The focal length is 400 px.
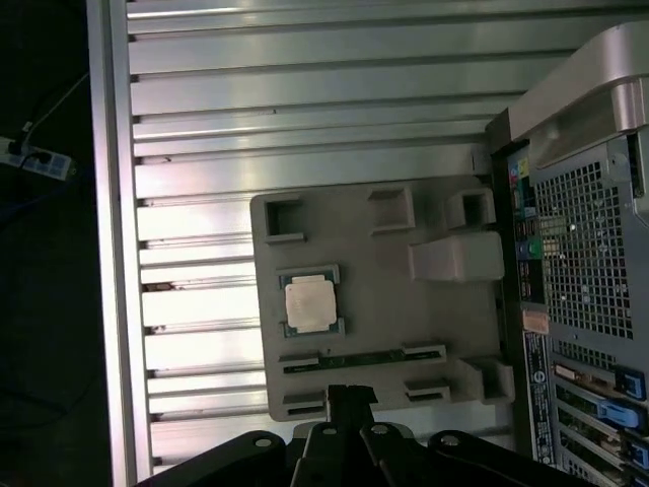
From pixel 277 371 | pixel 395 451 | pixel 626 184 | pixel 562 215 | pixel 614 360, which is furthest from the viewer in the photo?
pixel 277 371

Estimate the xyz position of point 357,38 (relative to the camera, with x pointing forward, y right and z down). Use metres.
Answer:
(0.384, 0.033, -0.203)

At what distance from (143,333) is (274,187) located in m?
0.181

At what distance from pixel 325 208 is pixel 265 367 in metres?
0.154

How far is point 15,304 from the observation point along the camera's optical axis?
113.4 cm

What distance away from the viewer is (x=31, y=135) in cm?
114.9

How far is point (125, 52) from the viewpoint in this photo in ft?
1.239

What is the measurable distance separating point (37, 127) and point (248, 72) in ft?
3.606

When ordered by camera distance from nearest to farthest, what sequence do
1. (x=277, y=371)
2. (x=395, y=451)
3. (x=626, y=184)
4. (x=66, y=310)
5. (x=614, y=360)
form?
(x=395, y=451), (x=626, y=184), (x=614, y=360), (x=277, y=371), (x=66, y=310)

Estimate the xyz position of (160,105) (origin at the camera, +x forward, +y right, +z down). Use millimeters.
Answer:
(377, -153, -136)

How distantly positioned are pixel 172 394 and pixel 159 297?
0.293 ft

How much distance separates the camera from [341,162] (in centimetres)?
37.8

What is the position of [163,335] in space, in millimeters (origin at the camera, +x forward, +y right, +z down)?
(368, -146, 79)

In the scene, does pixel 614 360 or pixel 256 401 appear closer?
pixel 614 360

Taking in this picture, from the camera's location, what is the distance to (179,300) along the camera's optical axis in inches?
14.55

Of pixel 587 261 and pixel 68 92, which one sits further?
pixel 68 92

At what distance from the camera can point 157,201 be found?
37.5 centimetres

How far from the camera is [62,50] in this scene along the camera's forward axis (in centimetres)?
116.9

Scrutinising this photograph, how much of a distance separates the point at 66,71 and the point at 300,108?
114.2 centimetres

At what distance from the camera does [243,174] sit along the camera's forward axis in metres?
0.375

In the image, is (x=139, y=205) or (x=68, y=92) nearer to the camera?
(x=139, y=205)

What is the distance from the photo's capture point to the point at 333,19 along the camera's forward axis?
38.4 centimetres

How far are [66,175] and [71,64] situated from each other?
332 millimetres
